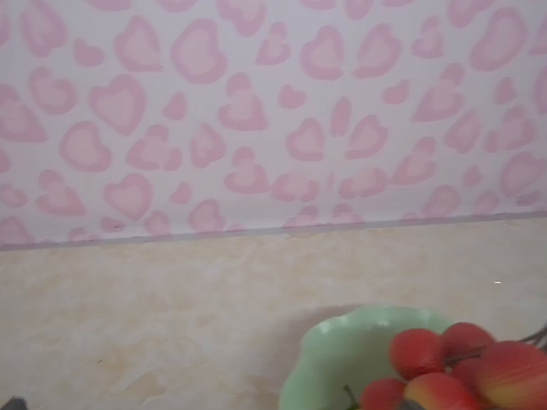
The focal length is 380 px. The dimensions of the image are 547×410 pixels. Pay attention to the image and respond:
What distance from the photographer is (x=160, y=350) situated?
0.40 m

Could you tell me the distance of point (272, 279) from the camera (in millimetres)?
501

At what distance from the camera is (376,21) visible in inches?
19.45

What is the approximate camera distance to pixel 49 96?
44.1 centimetres

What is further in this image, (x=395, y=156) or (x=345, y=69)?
(x=395, y=156)

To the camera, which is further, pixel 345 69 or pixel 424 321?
pixel 345 69

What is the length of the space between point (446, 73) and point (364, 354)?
373 millimetres

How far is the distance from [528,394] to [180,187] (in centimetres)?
43.3

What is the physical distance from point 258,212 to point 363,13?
289mm

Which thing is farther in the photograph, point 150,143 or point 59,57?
point 150,143

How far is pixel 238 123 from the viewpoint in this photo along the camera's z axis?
1.701ft

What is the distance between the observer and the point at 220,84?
19.13 inches

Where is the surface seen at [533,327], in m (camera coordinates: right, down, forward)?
(0.285, 0.129, 0.482)

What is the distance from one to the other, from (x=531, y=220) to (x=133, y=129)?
61.5 cm

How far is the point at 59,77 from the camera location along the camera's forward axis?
0.43 m

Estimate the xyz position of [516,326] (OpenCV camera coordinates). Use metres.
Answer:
(0.268, 0.128, 0.482)

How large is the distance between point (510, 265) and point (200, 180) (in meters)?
0.43

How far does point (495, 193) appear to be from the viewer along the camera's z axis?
26.77 inches

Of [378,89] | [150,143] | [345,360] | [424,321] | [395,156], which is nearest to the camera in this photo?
[345,360]

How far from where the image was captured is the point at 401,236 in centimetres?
59.9

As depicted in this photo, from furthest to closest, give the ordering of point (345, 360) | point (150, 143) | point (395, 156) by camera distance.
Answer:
point (395, 156)
point (150, 143)
point (345, 360)

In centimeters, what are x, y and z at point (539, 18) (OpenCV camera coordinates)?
(32.7, -22.0, 54.2)

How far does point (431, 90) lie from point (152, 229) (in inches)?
17.35
